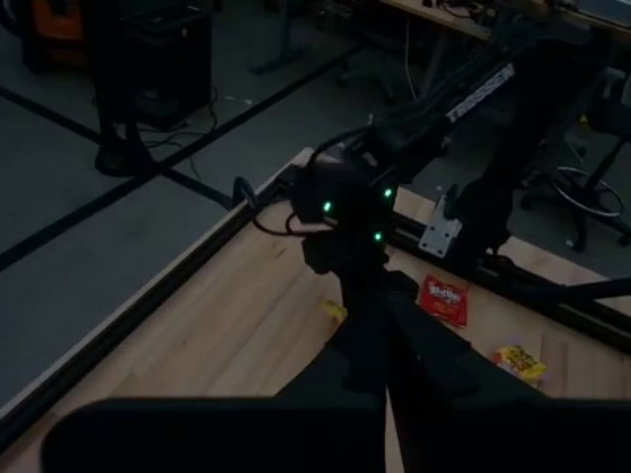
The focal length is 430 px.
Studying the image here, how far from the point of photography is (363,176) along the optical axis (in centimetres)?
49.0

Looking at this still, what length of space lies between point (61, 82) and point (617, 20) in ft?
10.134

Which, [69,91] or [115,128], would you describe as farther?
[69,91]

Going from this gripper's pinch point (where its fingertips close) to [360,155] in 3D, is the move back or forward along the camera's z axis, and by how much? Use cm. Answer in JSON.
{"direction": "forward", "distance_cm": 39.9}

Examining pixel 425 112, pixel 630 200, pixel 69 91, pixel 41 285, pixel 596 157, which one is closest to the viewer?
pixel 425 112

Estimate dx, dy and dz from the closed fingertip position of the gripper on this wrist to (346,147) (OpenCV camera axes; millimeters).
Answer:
(19, -127, 406)

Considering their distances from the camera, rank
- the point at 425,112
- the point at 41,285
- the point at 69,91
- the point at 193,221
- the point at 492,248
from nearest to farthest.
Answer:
the point at 425,112
the point at 492,248
the point at 41,285
the point at 193,221
the point at 69,91

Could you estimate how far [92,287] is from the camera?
157.8 centimetres

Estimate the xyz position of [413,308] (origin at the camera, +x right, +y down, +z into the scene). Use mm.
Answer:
(22, 16, 92)

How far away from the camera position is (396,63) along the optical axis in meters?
3.382

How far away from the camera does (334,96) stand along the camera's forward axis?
3.080 m

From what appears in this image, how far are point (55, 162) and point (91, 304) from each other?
0.868 m

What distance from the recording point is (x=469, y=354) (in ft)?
0.230

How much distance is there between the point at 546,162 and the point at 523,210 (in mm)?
544

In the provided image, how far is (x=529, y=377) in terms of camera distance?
0.594 metres

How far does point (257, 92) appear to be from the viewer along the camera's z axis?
9.536 ft

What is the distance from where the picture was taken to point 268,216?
2.551 ft

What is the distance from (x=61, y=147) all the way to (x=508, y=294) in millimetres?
2150

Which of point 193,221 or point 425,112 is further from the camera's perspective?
point 193,221

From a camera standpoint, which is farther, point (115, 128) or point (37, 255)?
point (115, 128)

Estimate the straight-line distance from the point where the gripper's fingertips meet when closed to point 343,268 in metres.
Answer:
0.434

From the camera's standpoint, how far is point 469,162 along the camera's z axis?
2.693 meters

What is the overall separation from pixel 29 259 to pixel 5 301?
192mm

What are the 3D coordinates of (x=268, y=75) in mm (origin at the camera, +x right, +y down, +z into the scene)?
(-333, -1167, 3125)

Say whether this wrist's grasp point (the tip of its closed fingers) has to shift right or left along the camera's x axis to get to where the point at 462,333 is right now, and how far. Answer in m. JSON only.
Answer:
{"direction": "right", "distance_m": 0.212}

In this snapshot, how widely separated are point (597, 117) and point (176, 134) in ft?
7.783

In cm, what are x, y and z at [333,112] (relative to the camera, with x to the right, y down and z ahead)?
(12.5, -84.8, 291.3)
